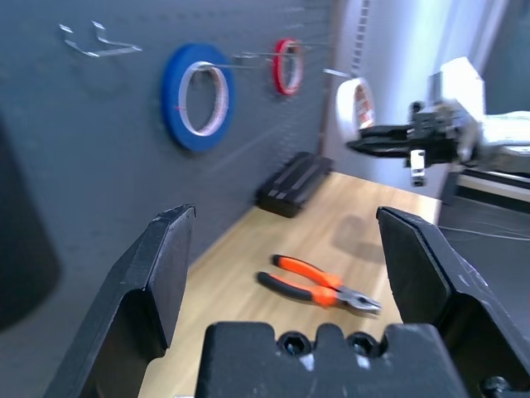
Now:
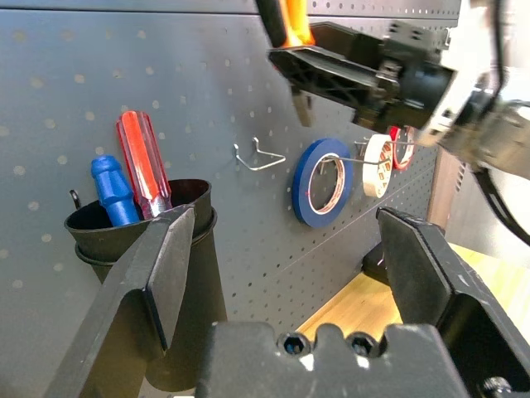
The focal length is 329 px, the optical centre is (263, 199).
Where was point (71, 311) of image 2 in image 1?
out of view
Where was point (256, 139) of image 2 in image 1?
[99, 26]
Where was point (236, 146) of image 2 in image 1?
[64, 28]
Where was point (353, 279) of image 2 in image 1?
[246, 213]
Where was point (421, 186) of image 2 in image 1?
[311, 119]
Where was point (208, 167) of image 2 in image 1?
[19, 50]
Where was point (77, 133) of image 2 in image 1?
out of view
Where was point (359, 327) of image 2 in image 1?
[253, 257]
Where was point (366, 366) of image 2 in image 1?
on the gripper
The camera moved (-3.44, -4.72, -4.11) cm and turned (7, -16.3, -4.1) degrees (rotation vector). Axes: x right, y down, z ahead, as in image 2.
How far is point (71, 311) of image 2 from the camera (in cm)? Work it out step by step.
Match in image 1: out of view, so can't triangulate
Depth ≈ 24.6 cm
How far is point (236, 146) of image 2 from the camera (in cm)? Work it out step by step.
Match in image 1: (64, 28)
Lens distortion: small
With the camera's turn undone = (64, 28) rotated by (-7, 16.3, 4.1) degrees = (191, 83)
Shift in y = 83 − 146 = -63 px
Pixels from centre = 83 − 199 = -116 px
Depth = (focal length × move down − pixels from centre × move ahead) ÷ shift = (329 × (-4.72) − (-116) × (-4.11)) ÷ (-63) = (-1552.88 − 476.76) ÷ (-63) = -2029.64 ÷ (-63) = 32.2 cm
